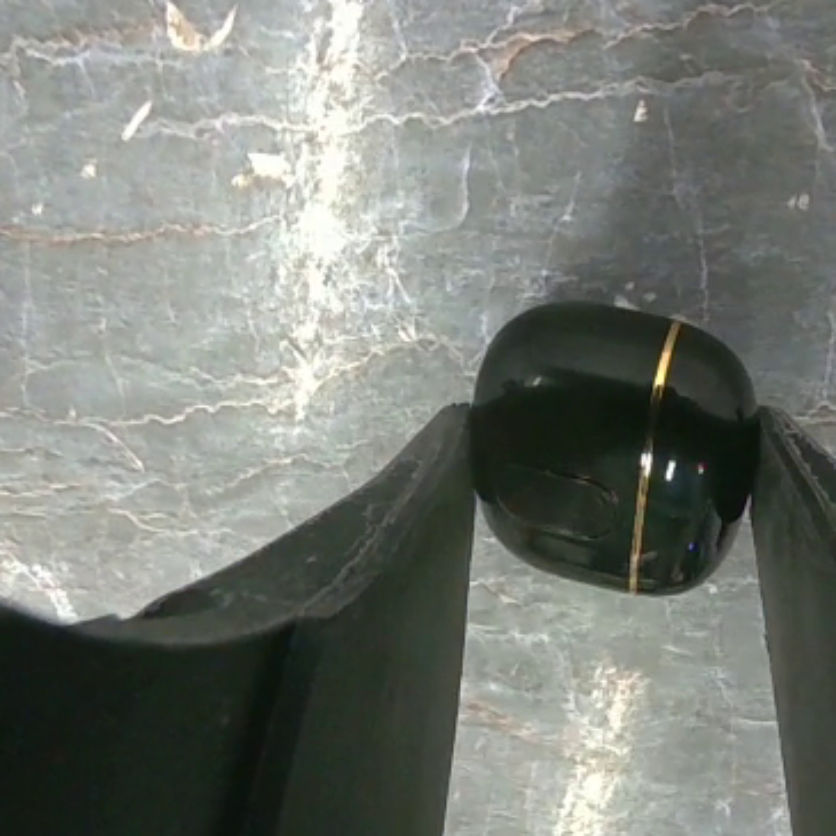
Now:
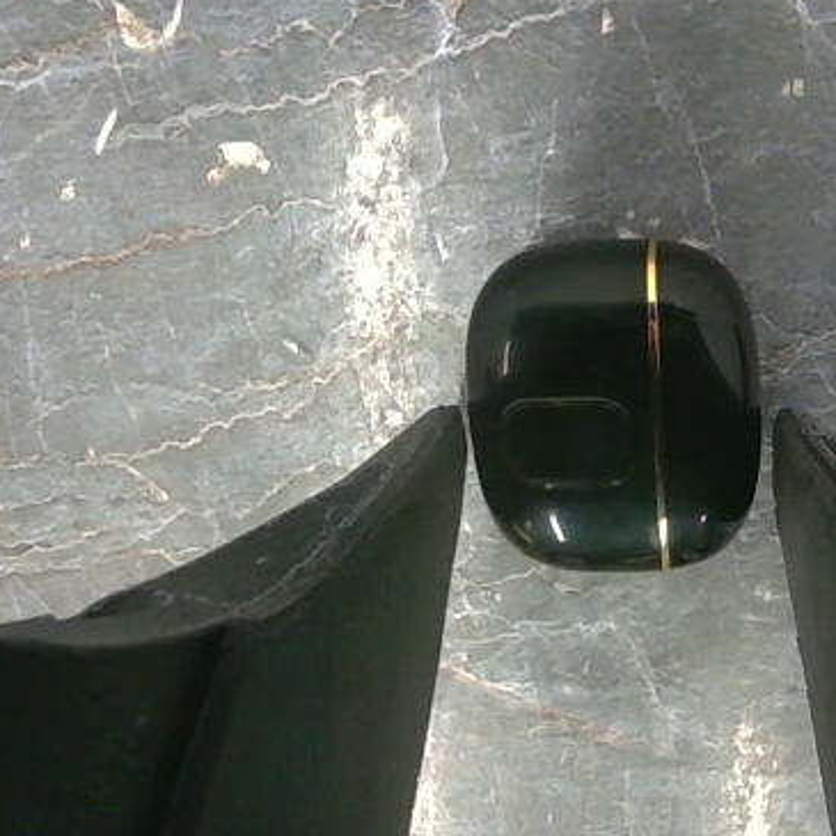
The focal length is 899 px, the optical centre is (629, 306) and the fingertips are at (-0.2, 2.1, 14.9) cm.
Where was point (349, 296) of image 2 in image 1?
[352, 313]
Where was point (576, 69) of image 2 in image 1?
[603, 148]
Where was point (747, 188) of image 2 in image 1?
[740, 282]
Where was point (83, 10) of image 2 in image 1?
[133, 2]
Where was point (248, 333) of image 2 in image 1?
[247, 330]
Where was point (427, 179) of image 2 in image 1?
[445, 221]
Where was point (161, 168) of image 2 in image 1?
[187, 164]
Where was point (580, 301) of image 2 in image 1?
[597, 371]
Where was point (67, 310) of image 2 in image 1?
[70, 279]
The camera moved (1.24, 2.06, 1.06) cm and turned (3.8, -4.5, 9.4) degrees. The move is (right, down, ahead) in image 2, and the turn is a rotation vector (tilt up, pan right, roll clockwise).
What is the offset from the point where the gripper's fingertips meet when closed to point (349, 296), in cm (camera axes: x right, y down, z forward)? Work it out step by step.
In image 1: (352, 313)
Lens distortion: small
With the camera's turn undone = (352, 313) rotated by (-3.8, 4.5, -9.4) degrees = (436, 411)
Parallax in y = 411 − 296 = 115 px
Pixels from centre = 411 − 306 = 105 px
Depth = (focal length × move down − pixels from centre × move ahead) ÷ parallax = (899 × 2.06 − 105 × 1.06) ÷ 115 = (1851.94 − 111.3) ÷ 115 = 1740.64 ÷ 115 = 15.1 cm
Right of the camera = (x − centre x) × depth ÷ focal length = (349 − 629) × 15.1 ÷ 899 = -4.7 cm
Down from the camera = (y − centre y) × depth ÷ focal length = (296 − 306) × 15.1 ÷ 899 = -0.2 cm
Offset = (right, down, depth) − fingertips = (-4.7, -0.2, 15.1) − (-0.2, 2.1, 14.9) = (-4.5, -2.3, 0.2) cm
Between the fingers? no
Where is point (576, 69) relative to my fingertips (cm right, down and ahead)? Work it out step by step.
In image 1: (603, 148)
Lens distortion: small
With the camera's turn undone = (603, 148) rotated by (-3.8, 4.5, -9.4) degrees = (653, 209)
Parallax in y = 209 − 69 = 140 px
Pixels from centre = 209 − 306 = -97 px
Depth = (focal length × move down − pixels from centre × move ahead) ÷ parallax = (899 × 2.06 − (-97) × 1.06) ÷ 140 = (1851.94 − (-102.82)) ÷ 140 = 1954.76 ÷ 140 = 14.0 cm
Right of the camera = (x − centre x) × depth ÷ focal length = (576 − 629) × 14.0 ÷ 899 = -0.8 cm
Down from the camera = (y − centre y) × depth ÷ focal length = (69 − 306) × 14.0 ÷ 899 = -3.7 cm
Offset = (right, down, depth) − fingertips = (-0.8, -3.7, 14.0) − (-0.2, 2.1, 14.9) = (-0.6, -5.8, -0.9) cm
Between the fingers? no
